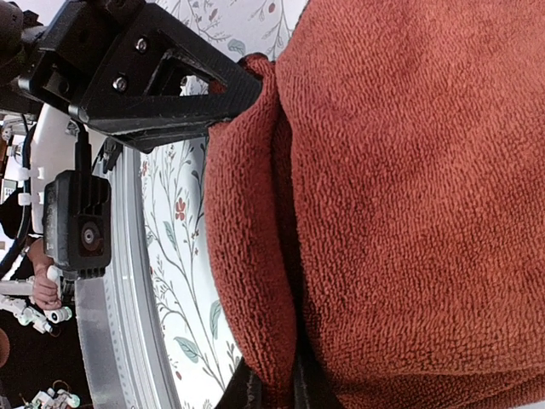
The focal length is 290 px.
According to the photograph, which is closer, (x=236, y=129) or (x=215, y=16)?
(x=236, y=129)

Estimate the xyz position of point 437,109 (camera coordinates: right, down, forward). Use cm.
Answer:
(4.9, -2.8, 7.4)

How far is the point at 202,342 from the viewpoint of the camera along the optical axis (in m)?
0.159

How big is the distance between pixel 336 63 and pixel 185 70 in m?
0.087

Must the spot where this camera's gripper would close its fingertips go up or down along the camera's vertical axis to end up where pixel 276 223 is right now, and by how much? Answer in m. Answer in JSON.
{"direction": "up", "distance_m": 0.045}

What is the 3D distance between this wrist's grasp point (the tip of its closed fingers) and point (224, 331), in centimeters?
6.1

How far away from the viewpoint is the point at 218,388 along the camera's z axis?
0.144 m

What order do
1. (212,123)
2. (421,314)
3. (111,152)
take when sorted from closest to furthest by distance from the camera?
(421,314)
(212,123)
(111,152)

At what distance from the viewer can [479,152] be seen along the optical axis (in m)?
0.064

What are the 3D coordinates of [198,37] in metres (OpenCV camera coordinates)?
(-0.034, -0.074, 0.114)

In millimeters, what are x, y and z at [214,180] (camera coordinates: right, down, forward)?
(-20, -7, 94)

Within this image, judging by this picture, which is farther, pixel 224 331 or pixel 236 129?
pixel 224 331

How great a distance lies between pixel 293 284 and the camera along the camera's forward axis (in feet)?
0.291

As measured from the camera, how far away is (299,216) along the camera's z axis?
0.091 m

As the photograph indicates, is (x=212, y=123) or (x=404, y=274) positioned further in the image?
(x=212, y=123)

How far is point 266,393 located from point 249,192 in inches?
2.31

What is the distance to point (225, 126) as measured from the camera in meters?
0.111

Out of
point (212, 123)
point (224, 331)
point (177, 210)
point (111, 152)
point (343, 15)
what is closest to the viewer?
point (343, 15)

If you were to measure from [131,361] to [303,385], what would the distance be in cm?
27.7

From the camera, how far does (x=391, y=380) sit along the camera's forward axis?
0.226 ft

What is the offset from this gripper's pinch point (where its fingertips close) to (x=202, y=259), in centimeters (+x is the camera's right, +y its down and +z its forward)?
(-4.3, -1.9, 7.0)

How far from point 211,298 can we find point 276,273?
8.8 cm

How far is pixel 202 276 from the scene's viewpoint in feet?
0.535

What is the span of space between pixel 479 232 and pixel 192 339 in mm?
167

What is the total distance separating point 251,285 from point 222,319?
0.269 feet

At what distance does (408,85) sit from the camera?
8.1 cm

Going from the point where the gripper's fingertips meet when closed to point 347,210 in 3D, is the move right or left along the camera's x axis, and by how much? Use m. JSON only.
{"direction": "right", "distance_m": 0.021}
